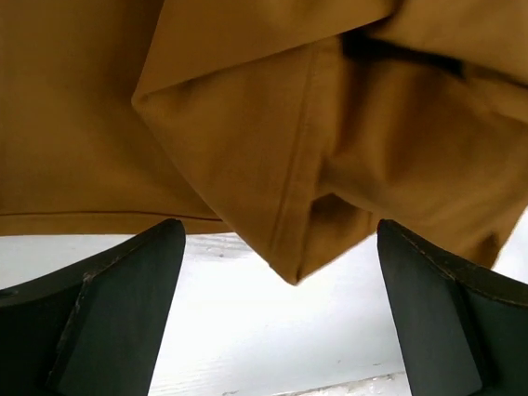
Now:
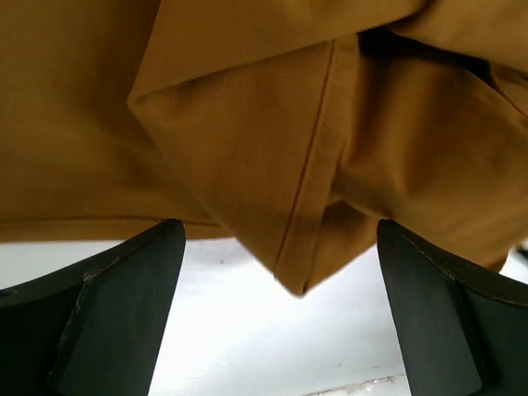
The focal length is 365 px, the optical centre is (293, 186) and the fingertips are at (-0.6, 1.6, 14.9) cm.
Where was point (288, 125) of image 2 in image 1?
[276, 121]
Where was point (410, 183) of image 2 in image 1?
[390, 170]
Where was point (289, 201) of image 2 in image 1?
[278, 192]
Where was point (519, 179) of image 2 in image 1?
[487, 167]
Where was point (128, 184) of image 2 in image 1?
[135, 179]
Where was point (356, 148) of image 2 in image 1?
[340, 141]
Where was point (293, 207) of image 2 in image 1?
[282, 198]
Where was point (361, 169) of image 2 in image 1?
[344, 160]
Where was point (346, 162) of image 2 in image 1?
[331, 154]
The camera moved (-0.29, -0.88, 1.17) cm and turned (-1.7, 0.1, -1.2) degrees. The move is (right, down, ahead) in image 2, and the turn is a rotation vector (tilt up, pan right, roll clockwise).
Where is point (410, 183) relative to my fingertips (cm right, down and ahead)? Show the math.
In image 1: (390, 170)
Lens distortion: small
Corrected for the turn = (390, 170) rotated by (1.7, -0.1, 1.2) degrees = (390, 161)
Shift in y = 161 − 183 = -22 px
Pixels from centre = 161 − 186 = -25 px
Depth = (focal length × move down − pixels from centre × move ahead) / shift = (365 × (-0.88) − (-25) × 1.17) / (-22) = (-321.2 − (-29.25)) / (-22) = -291.95 / (-22) = 13.3 cm
Right of the camera = (x − centre x) × depth / focal length = (410 − 293) × 13.3 / 365 = 4.3 cm
Down from the camera = (y − centre y) × depth / focal length = (183 − 186) × 13.3 / 365 = -0.1 cm
Offset = (right, down, depth) − fingertips = (4.3, -0.1, 13.3) − (-0.6, 1.6, 14.9) = (4.9, -1.7, -1.6) cm
Would the fingertips close on that exact spot? no
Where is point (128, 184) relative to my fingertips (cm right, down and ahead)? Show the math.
In image 1: (135, 179)
Lens distortion: small
Corrected for the turn = (135, 179) rotated by (1.7, -0.1, 1.2) degrees = (134, 165)
Shift in y = 165 − 184 = -19 px
Pixels from centre = 165 − 186 = -21 px
Depth = (focal length × move down − pixels from centre × move ahead) / shift = (365 × (-0.88) − (-21) × 1.17) / (-19) = (-321.2 − (-24.57)) / (-19) = -296.63 / (-19) = 15.6 cm
Right of the camera = (x − centre x) × depth / focal length = (128 − 293) × 15.6 / 365 = -7.1 cm
Down from the camera = (y − centre y) × depth / focal length = (184 − 186) × 15.6 / 365 = -0.1 cm
Offset = (right, down, depth) − fingertips = (-7.1, -0.1, 15.6) − (-0.6, 1.6, 14.9) = (-6.5, -1.7, 0.7) cm
Would the fingertips close on that exact spot? no
